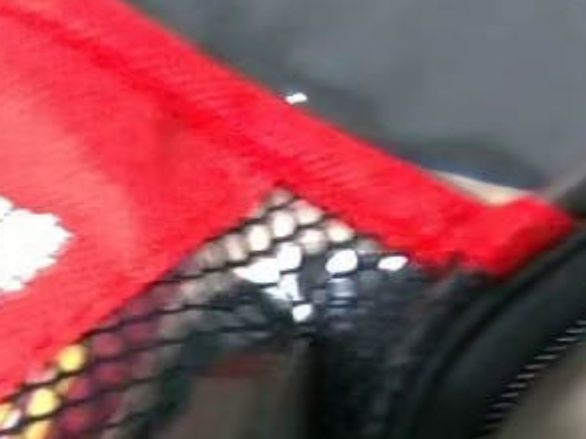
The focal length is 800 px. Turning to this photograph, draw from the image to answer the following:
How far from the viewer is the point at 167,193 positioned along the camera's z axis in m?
0.114

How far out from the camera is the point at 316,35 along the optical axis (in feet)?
0.413

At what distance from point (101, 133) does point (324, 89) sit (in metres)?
0.033

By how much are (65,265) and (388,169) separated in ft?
0.154

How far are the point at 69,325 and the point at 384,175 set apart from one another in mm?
47

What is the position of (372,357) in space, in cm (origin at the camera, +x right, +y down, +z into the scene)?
(0.9, 1.7, 9.3)

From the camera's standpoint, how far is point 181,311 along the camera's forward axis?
0.341ft

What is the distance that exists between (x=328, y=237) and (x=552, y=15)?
5.0 cm

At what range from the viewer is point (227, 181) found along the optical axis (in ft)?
0.366

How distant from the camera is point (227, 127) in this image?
4.47 inches

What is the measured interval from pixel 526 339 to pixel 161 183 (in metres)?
0.055

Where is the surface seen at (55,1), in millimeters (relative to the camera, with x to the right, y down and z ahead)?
(-37, -34, 133)

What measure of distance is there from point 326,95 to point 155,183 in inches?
1.11

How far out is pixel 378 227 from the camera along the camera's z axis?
9.8 centimetres

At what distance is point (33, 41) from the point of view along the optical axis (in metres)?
0.134

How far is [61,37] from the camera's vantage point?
0.131 metres

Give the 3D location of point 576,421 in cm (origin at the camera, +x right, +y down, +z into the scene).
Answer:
(3.7, 2.6, 9.7)

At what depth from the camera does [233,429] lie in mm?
75
